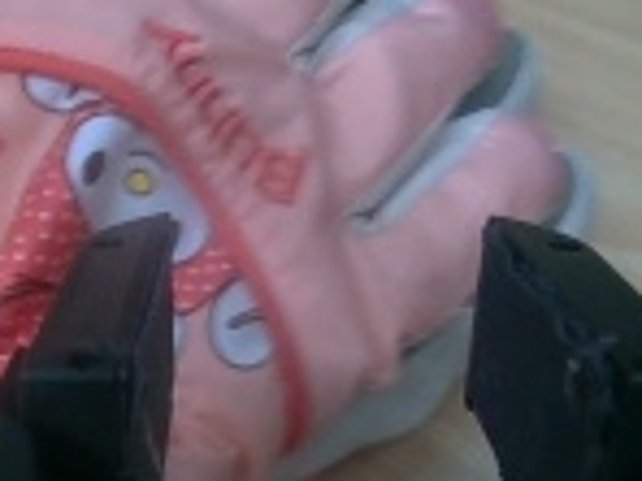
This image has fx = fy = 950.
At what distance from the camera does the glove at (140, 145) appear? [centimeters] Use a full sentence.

The glove at (140, 145) is at a depth of 13.3 cm.

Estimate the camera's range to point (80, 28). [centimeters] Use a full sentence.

Point (80, 28) lies at roughly 13.1 cm from the camera.

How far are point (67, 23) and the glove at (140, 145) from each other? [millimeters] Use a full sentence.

As the crow flies, point (67, 23) to the glove at (140, 145) is 20 mm.

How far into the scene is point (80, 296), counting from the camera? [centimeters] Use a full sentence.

The range from the camera to point (80, 296) is 8.4 cm.

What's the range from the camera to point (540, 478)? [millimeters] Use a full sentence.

The camera sees point (540, 478) at a depth of 86 mm.

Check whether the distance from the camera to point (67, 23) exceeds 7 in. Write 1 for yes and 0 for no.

0

